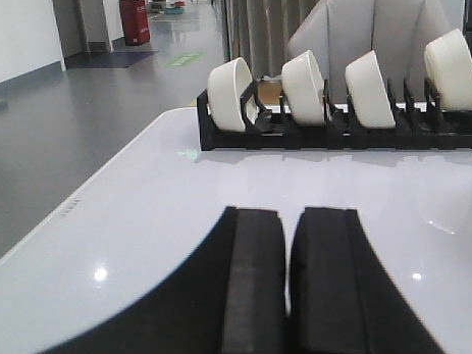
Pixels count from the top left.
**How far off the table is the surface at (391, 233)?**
0 mm

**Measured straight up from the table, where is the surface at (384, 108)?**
64 mm

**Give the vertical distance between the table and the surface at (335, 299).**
215 mm

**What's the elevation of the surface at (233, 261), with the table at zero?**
216 mm

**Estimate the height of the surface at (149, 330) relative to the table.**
220 mm

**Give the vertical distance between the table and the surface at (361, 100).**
74 mm

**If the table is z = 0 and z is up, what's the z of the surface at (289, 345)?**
213 mm

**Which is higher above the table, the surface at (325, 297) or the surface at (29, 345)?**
the surface at (325, 297)

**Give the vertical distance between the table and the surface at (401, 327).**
214 mm

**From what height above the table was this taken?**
268 mm

